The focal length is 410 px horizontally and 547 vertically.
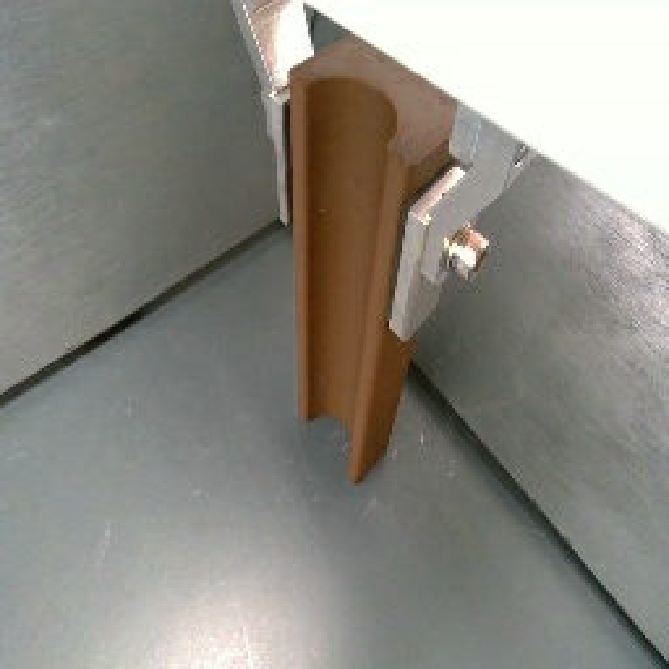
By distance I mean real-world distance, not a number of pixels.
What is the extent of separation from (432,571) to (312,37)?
0.284 m

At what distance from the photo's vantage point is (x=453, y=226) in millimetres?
105

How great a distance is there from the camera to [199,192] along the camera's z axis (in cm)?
27.4

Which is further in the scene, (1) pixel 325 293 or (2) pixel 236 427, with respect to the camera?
(2) pixel 236 427

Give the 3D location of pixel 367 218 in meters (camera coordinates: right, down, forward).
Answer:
(0.014, -0.032, 0.146)

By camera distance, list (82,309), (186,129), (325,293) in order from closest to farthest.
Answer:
1. (325,293)
2. (82,309)
3. (186,129)

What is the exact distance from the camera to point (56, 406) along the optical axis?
0.235 meters

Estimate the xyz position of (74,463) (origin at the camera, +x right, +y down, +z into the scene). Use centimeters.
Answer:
(-13.7, 5.1, 22.0)

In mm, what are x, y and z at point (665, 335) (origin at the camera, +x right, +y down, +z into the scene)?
(153, 0, 184)

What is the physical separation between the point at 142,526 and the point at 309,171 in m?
0.158

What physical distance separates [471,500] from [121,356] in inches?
8.48

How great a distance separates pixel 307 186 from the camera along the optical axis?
0.144m

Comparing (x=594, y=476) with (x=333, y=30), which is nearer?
(x=594, y=476)

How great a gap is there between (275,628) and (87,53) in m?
0.260

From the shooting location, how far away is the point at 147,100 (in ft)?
0.839

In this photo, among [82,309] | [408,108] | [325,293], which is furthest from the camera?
[82,309]

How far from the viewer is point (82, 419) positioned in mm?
232

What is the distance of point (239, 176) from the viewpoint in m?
0.287

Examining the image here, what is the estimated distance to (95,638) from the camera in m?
0.182

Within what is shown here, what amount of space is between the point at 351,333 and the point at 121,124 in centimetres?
18.0

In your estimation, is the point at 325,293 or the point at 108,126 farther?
the point at 108,126

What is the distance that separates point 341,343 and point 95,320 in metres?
0.158

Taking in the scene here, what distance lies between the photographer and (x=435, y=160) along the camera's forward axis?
0.111 m
